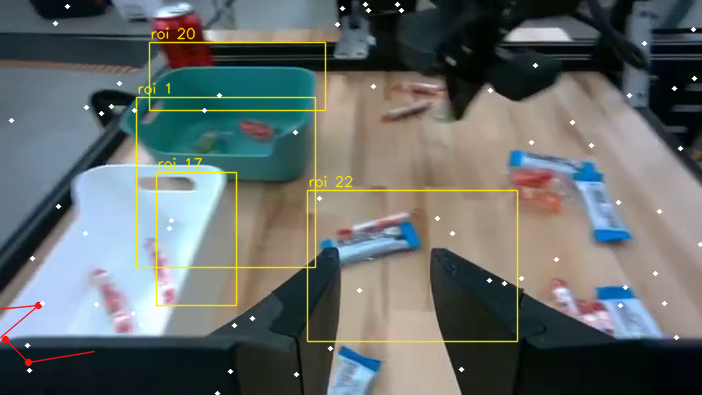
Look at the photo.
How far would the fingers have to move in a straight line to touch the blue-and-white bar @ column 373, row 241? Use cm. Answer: 23.8 cm
